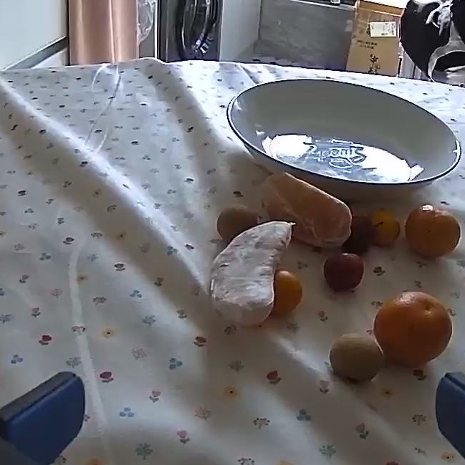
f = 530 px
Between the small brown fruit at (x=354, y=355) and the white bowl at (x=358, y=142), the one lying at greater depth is the white bowl.
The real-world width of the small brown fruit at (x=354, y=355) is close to 30 mm.
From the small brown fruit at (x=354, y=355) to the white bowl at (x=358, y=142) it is 276 mm.
